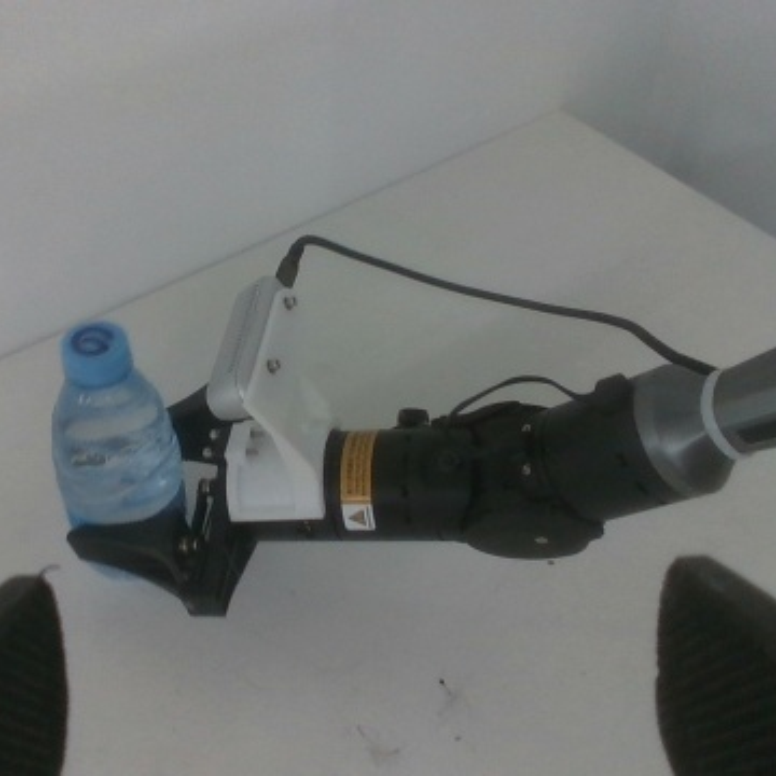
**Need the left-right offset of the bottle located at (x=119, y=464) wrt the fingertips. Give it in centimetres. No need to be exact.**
Around 10 cm left.

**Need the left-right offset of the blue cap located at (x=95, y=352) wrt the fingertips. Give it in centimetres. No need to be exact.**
Around 11 cm left.

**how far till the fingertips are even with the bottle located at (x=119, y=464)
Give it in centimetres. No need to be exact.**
Still 32 cm.

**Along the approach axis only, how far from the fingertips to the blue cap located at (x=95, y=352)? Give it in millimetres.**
Approx. 324 mm.

